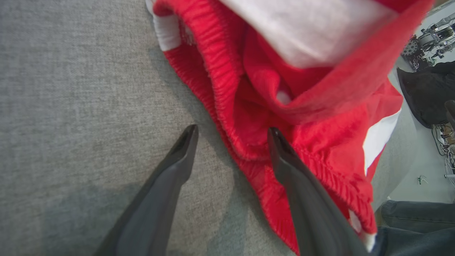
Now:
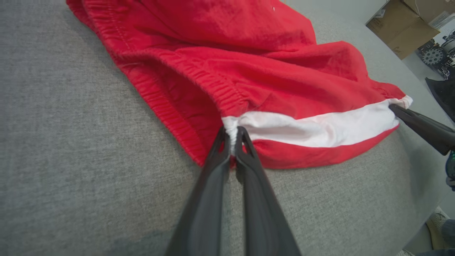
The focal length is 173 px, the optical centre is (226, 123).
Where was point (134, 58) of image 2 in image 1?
moved
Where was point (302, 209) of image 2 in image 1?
[230, 230]
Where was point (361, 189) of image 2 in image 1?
hidden
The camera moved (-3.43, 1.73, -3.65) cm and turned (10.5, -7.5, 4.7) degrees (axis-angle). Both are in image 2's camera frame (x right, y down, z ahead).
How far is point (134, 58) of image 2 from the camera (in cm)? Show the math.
Match in image 1: it moved, so can't triangulate
Estimated depth ≈ 11.6 cm
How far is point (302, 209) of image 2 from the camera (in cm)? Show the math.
Match in image 1: (230, 230)
Lens distortion: small
With the camera's turn undone = (230, 230) rotated by (-10.5, 7.5, -4.7) degrees = (267, 281)
Parallax in y = 281 - 209 = 72 px
Pixels from centre = 281 - 123 = 158 px
Depth = (focal length × move down - pixels from centre × move ahead) / parallax = (173 × 1.73 - 158 × (-3.65)) / 72 = (299.29 - (-576.7)) / 72 = 875.99 / 72 = 12.2 cm
